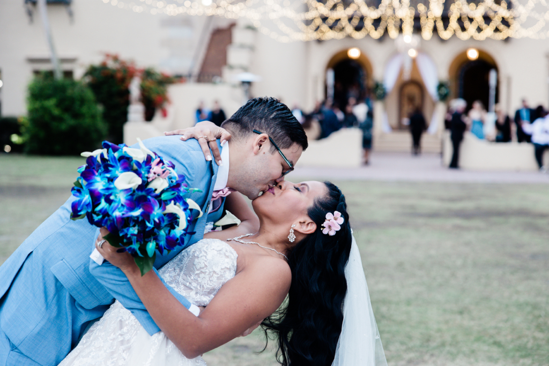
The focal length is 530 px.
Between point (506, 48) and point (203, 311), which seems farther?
point (506, 48)

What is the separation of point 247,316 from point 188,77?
21474 millimetres

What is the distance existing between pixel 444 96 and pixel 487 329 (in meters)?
19.9

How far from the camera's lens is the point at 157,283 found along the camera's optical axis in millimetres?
1788

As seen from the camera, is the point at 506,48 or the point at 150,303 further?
the point at 506,48

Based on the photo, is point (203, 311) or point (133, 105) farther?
point (133, 105)

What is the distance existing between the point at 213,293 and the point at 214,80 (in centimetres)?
2023

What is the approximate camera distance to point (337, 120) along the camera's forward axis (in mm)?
17781

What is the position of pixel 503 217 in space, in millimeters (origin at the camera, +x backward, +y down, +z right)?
(-8578, 560, 3740)

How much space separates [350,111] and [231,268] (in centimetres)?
1669

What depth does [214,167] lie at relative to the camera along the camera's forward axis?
2098mm

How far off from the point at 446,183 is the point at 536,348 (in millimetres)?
9429

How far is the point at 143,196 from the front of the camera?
154cm

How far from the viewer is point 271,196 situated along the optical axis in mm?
2504

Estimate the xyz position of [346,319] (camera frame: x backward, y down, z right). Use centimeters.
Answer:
(-253, 65, 34)

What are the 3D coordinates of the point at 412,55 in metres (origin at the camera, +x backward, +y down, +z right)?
(-22.33, -5.42, 5.86)

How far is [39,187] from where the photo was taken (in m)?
10.4

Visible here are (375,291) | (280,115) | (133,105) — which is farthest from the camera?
(133,105)

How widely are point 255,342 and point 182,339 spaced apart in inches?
83.3

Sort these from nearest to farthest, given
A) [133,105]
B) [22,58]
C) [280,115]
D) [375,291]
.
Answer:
[280,115], [375,291], [133,105], [22,58]

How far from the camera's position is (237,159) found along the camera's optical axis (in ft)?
7.38

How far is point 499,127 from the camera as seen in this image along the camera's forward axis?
17.8 meters

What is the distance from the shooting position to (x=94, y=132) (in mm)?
17641
